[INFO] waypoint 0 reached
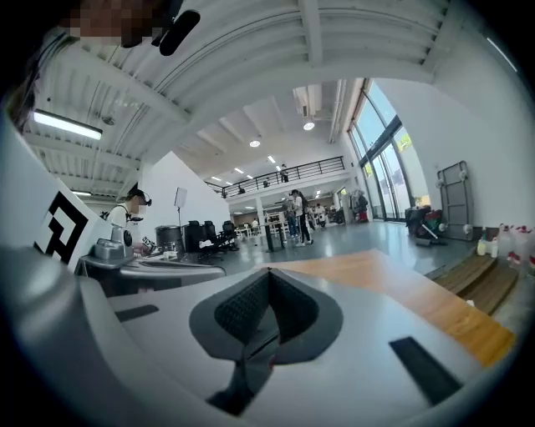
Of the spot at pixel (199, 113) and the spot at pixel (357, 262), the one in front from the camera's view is the spot at pixel (357, 262).
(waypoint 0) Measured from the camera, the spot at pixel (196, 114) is 5 feet away.
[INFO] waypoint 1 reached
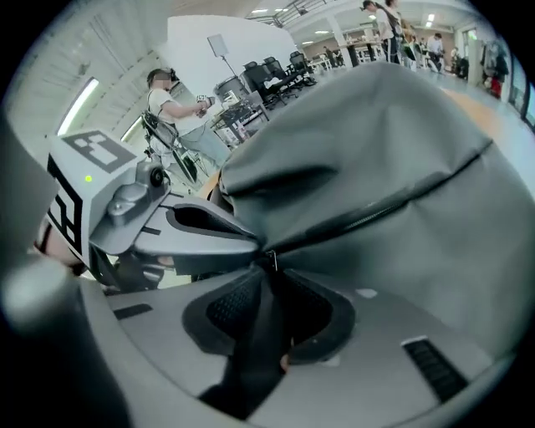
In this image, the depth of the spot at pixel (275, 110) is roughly 7 feet.
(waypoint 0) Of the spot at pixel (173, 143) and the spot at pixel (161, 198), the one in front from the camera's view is the spot at pixel (173, 143).
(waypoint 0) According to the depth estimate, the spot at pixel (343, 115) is 14 feet from the camera.
